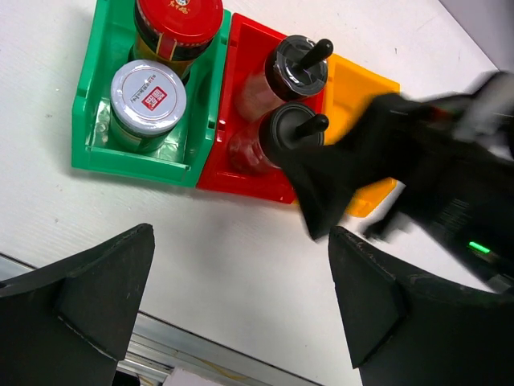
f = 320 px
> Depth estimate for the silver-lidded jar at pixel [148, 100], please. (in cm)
25.8 centimetres
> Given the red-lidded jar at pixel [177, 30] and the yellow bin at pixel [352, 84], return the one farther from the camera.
The yellow bin
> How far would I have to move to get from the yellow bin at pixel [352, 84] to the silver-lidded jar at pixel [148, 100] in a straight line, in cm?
27.0 centimetres
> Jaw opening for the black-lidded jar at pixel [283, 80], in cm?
5.2 centimetres
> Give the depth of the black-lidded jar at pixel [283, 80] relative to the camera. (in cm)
29.7 centimetres
